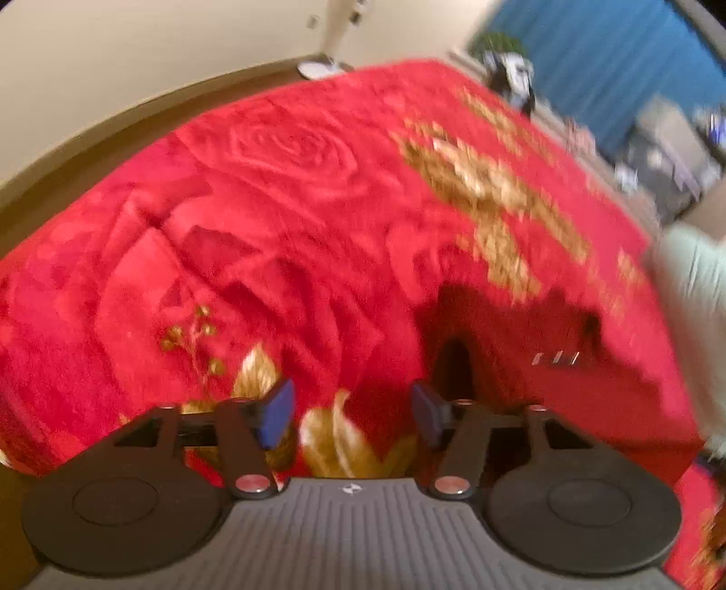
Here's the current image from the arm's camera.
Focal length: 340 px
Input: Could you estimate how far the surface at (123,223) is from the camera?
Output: The camera is 0.222 metres from the surface at (123,223).
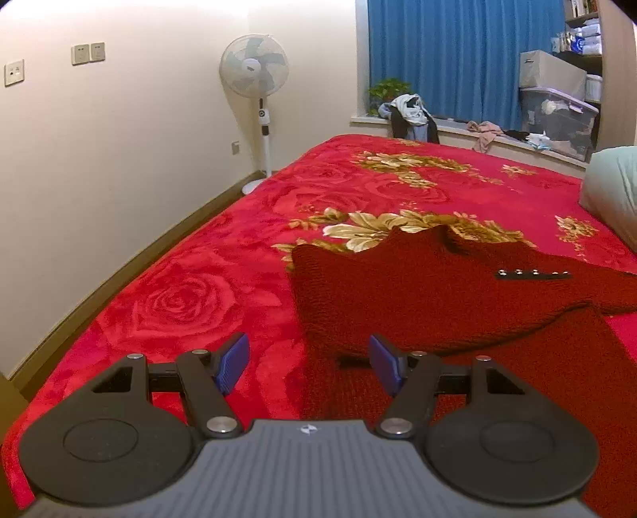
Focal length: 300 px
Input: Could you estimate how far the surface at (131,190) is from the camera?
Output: The camera is 1.173 metres from the surface at (131,190).
